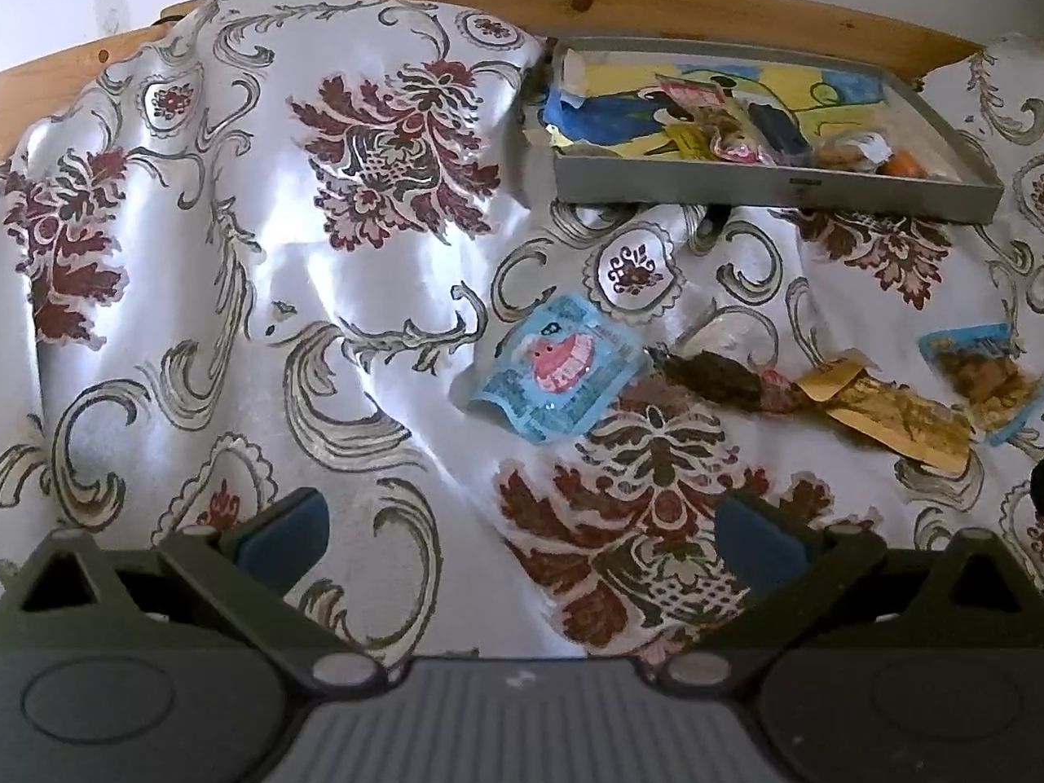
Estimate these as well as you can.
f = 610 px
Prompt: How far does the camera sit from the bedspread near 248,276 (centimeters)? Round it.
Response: 27

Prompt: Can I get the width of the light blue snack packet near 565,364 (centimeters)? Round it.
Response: 6

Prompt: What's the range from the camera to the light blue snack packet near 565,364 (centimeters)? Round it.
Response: 30

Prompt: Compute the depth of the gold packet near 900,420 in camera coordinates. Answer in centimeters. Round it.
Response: 27

